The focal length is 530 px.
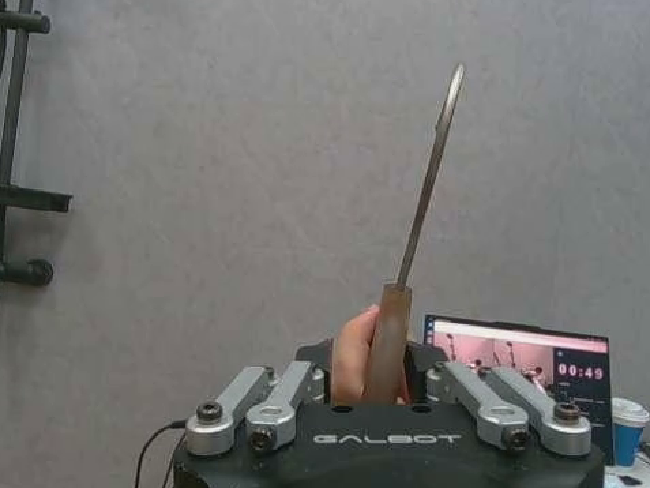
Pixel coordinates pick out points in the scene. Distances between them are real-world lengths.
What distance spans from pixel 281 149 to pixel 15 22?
59.8 cm

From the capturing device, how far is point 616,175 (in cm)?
111.4

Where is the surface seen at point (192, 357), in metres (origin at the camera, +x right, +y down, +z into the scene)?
(-0.287, 0.248, 1.177)

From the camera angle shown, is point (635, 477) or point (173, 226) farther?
point (173, 226)

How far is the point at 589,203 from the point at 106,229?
104.6cm

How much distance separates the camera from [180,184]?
3.822 feet

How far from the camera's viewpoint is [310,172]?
45.23 inches

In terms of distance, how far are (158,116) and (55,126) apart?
231 millimetres

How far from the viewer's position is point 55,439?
1.20 m

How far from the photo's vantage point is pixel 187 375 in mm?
1179

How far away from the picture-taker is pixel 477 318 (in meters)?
1.14

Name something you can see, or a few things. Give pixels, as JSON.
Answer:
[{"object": "hanger", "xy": [387, 344]}]

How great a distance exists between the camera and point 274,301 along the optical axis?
3.817 ft

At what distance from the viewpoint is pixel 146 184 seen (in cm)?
116.9

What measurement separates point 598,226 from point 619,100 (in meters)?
0.28

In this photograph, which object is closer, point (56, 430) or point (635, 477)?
point (635, 477)

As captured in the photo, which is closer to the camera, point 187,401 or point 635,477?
point 635,477

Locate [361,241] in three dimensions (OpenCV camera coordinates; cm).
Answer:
(8.1, -0.5, 114.9)
